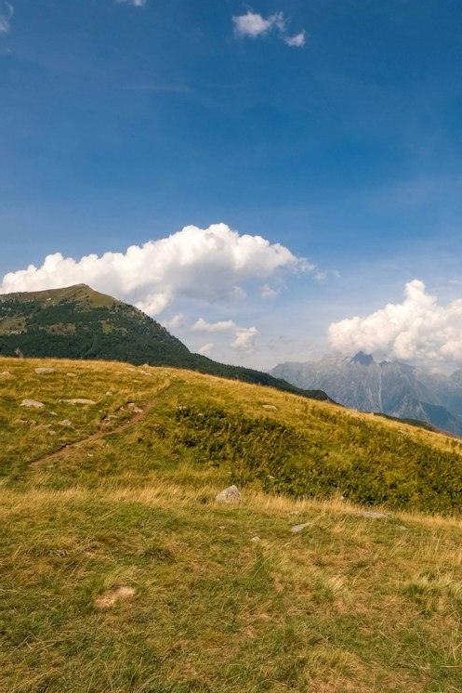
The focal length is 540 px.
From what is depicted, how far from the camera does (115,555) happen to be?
491 inches

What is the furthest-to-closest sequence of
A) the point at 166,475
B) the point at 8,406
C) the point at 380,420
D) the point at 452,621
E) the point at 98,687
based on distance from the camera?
1. the point at 380,420
2. the point at 8,406
3. the point at 166,475
4. the point at 452,621
5. the point at 98,687

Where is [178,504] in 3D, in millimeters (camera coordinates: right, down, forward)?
(-1098, 4104, 17077)

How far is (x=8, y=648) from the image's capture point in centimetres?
920

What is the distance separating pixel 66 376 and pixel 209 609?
27.2 meters

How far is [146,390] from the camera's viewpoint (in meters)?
34.8

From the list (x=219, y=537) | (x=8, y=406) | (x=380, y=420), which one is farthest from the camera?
(x=380, y=420)

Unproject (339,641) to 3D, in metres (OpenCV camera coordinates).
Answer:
(1.97, 4.56, 9.87)

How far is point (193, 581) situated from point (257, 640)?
2.13 metres

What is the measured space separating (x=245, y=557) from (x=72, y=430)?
1557 centimetres

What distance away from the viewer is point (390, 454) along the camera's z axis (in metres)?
28.8

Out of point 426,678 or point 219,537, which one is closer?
point 426,678

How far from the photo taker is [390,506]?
895 inches

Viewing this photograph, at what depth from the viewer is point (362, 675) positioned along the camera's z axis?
901cm

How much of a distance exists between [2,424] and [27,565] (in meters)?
15.7

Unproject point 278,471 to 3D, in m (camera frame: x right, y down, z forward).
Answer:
(2.47, 5.02, 24.94)

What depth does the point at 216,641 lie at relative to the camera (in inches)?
382

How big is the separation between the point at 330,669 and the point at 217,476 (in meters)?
14.5

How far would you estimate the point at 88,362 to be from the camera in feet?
146

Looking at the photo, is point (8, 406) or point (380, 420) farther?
point (380, 420)

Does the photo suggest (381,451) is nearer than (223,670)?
No

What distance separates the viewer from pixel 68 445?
25.4 metres

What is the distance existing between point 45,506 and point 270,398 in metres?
23.0
